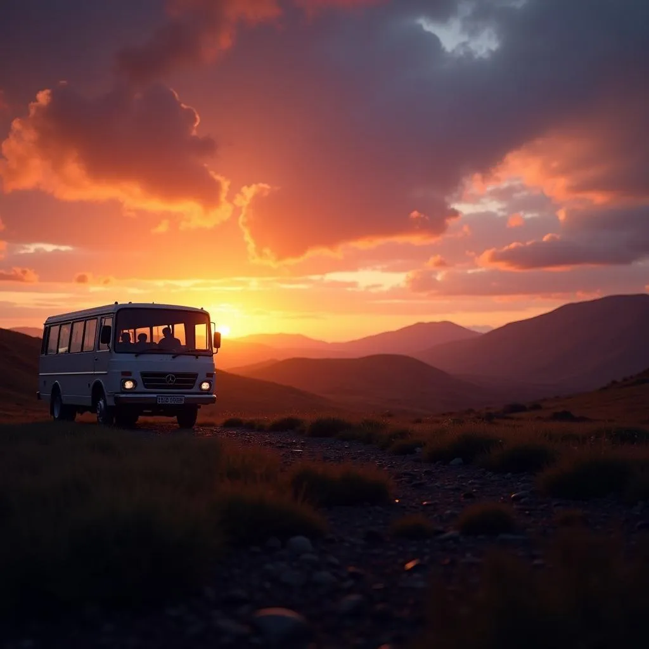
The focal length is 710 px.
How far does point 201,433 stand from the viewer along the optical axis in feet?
57.4

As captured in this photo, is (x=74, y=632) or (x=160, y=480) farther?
(x=160, y=480)

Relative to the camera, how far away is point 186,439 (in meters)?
11.5

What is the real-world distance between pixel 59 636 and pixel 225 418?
20.3 metres

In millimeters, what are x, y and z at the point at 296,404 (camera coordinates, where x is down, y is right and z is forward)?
(8847, -3066, 78562)

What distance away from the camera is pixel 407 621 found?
186 inches

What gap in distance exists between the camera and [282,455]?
13008mm

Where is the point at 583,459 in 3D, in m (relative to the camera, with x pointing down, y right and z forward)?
(1.82, 3.48, 9.50)

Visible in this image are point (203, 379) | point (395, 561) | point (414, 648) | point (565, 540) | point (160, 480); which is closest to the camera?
point (414, 648)

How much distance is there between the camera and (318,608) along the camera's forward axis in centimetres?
498

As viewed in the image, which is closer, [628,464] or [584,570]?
[584,570]

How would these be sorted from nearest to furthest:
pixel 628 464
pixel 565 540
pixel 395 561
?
pixel 565 540 < pixel 395 561 < pixel 628 464

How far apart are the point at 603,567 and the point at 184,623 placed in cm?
279

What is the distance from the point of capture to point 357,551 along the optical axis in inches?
253

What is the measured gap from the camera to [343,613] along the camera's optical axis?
4867 mm

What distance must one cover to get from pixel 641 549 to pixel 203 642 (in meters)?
3.61

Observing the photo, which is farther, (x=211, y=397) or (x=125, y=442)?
(x=211, y=397)

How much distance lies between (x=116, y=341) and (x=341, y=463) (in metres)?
7.69

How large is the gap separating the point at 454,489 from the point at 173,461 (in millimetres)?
3836

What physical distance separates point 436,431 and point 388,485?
21.1 feet

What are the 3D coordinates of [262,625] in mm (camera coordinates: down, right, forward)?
(1925, -395, 4512)

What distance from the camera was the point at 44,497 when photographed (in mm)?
6805

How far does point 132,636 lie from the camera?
174 inches
